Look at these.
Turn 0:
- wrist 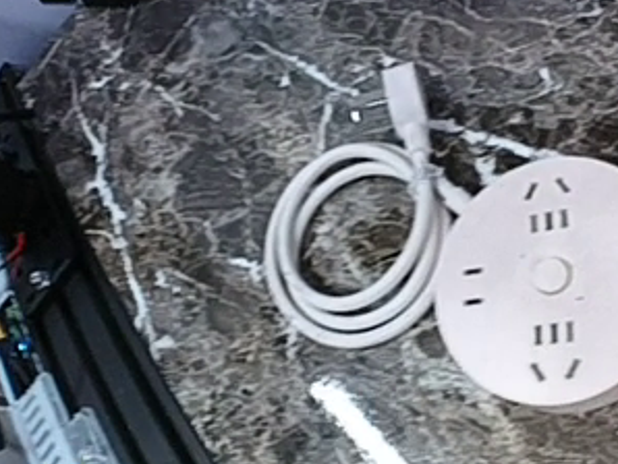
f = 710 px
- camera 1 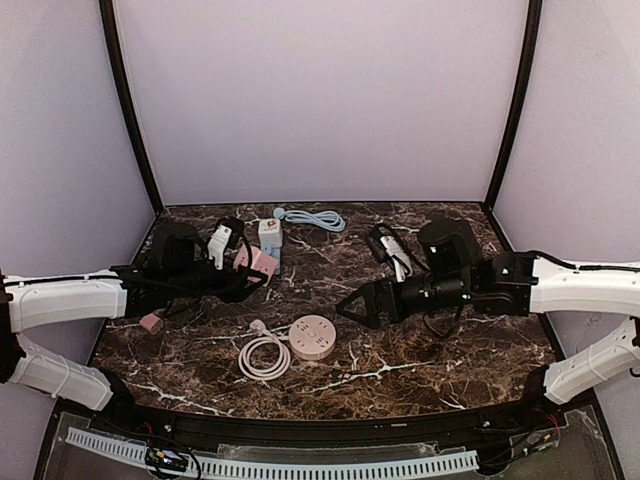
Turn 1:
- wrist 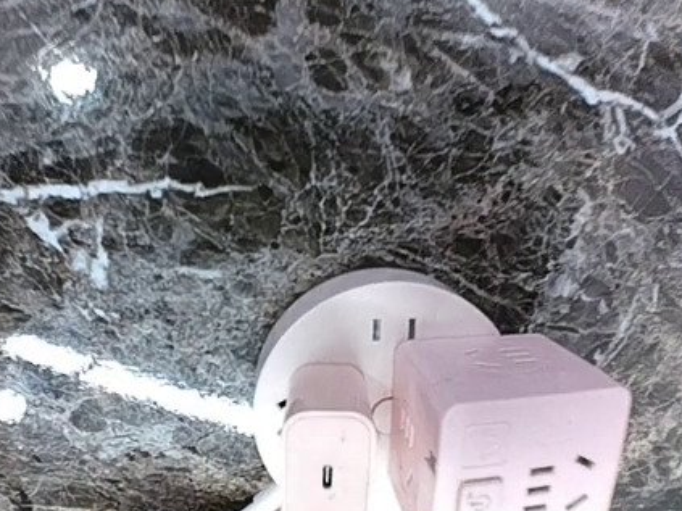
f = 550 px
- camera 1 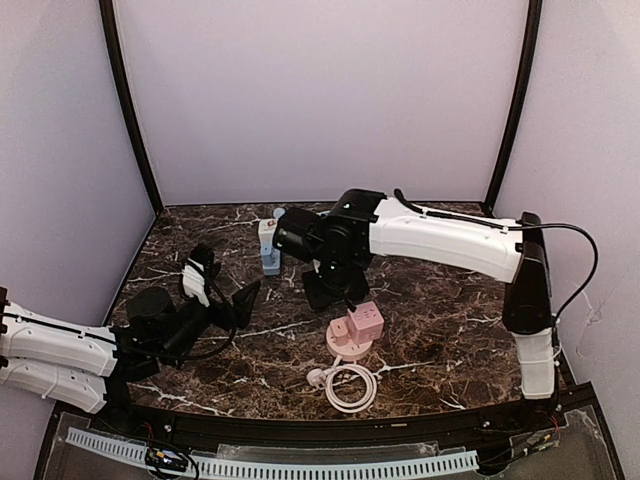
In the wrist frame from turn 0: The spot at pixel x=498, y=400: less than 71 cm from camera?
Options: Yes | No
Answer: Yes
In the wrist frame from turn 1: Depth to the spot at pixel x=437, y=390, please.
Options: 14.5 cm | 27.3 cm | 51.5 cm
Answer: 14.5 cm
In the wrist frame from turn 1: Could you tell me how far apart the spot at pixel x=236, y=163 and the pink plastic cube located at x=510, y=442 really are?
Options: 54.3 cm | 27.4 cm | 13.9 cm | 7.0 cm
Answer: 13.9 cm
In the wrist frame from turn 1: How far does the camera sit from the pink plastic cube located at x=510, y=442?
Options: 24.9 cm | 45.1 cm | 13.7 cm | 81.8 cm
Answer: 13.7 cm
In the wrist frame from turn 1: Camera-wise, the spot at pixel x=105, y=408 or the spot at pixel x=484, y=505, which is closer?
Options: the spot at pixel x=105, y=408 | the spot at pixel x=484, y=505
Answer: the spot at pixel x=484, y=505
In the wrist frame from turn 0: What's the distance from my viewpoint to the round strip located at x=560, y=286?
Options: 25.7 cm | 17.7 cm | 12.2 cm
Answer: 25.7 cm
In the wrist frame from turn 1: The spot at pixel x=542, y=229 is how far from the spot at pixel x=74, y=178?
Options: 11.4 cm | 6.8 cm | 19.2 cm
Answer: 19.2 cm
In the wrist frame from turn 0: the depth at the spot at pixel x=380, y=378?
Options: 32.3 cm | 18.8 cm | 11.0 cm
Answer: 32.3 cm
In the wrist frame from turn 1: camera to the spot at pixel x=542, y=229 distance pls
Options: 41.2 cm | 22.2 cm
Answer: 22.2 cm
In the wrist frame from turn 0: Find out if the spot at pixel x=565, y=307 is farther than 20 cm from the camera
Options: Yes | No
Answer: Yes
